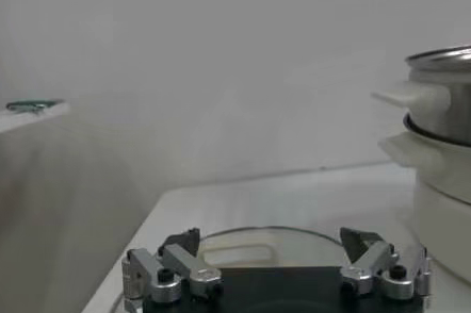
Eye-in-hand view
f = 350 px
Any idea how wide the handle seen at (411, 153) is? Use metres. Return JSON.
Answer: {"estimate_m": 0.029}
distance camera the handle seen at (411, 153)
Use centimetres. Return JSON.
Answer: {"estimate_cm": 34.2}
